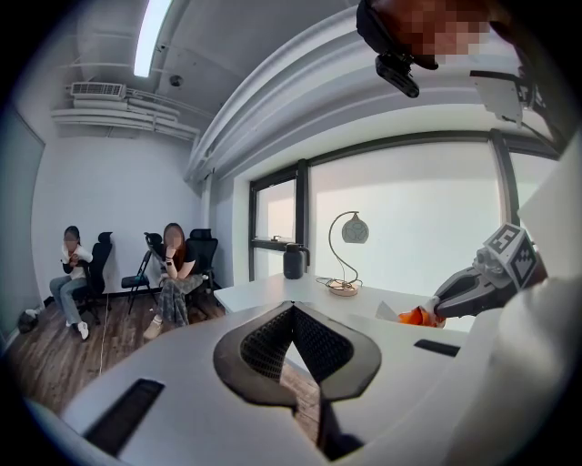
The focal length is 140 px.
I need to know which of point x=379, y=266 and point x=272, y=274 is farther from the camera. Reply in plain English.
Of point x=379, y=266 and point x=272, y=274, the more remote from the camera is point x=272, y=274.
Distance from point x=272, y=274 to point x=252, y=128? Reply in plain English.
The distance separating point x=252, y=128 and point x=272, y=274 is roughly 163 cm.
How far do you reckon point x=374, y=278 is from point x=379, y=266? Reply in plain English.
Measured in 3D, the distance from point x=374, y=278 to point x=379, y=266 is 12 cm.
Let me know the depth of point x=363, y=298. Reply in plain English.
In camera coordinates, point x=363, y=298 has a depth of 58 cm.
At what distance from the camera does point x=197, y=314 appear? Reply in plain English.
Relative to the camera, point x=197, y=314 sits at a depth of 146 cm.
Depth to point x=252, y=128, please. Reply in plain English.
Along the camera's viewing axis, point x=252, y=128 is 102 cm out.
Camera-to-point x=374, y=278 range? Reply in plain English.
The camera is separated from point x=374, y=278 by 99 cm.
